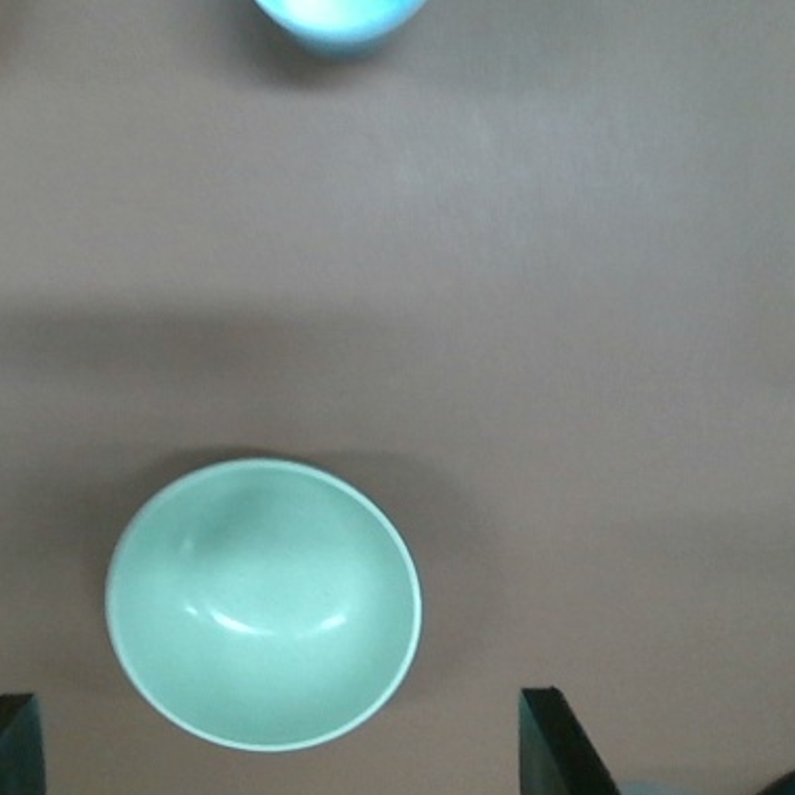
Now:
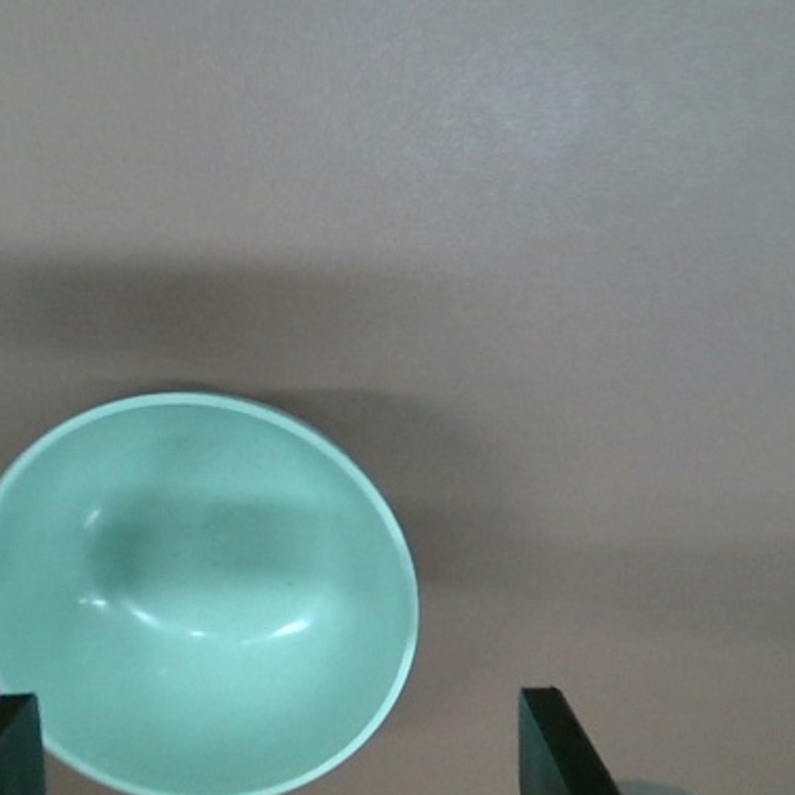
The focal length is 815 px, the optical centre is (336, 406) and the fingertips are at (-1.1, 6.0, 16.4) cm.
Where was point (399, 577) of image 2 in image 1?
[406, 586]
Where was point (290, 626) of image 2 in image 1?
[327, 625]
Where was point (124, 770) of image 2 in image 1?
[212, 728]
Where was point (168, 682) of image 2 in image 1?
[242, 667]
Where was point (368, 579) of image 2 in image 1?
[382, 588]
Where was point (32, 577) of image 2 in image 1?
[145, 592]
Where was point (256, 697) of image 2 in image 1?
[305, 677]
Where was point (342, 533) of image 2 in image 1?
[362, 553]
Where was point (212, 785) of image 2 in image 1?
[274, 737]
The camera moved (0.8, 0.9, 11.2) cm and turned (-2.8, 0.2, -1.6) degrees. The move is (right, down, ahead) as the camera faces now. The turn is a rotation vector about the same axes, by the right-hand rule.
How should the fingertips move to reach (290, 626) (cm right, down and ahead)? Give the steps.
Same point in image 1: (327, 625)
Lens distortion: small
With the camera's turn undone = (327, 625) rotated by (2.8, -0.2, 1.6) degrees = (319, 582)
Parallax in y = 582 − 626 = -44 px
Pixels from centre = 582 − 406 = 176 px
Depth = (focal length × move down − pixels from centre × move ahead) / parallax = (815 × 0.9 − 176 × 11.2) / (-44) = (733.5 − 1971.2) / (-44) = -1237.7 / (-44) = 28.1 cm
Right of the camera = (x − centre x) × depth / focal length = (290 − 336) × 28.1 / 815 = -1.6 cm
Down from the camera = (y − centre y) × depth / focal length = (626 − 406) × 28.1 / 815 = 7.6 cm
From the fingertips = (right, down, depth) − fingertips = (-1.6, 7.6, 28.1) − (-1.1, 6.0, 16.4) = (-0.5, 1.6, 11.7) cm
Between the fingers? no
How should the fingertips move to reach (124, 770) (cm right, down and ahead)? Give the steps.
Same point in image 1: (212, 728)
Lens distortion: small
With the camera's turn undone = (212, 728) rotated by (2.8, -0.2, 1.6) degrees = (203, 679)
Parallax in y = 679 − 770 = -91 px
Pixels from centre = 679 − 406 = 273 px
Depth = (focal length × move down − pixels from centre × move ahead) / parallax = (815 × 0.9 − 273 × 11.2) / (-91) = (733.5 − 3057.6) / (-91) = -2324.1 / (-91) = 25.5 cm
Right of the camera ≈ -6.7 cm
Down from the camera ≈ 11.6 cm
From the fingertips = (right, down, depth) − fingertips = (-6.7, 11.6, 25.5) − (-1.1, 6.0, 16.4) = (-5.6, 5.6, 9.1) cm
Between the fingers? no
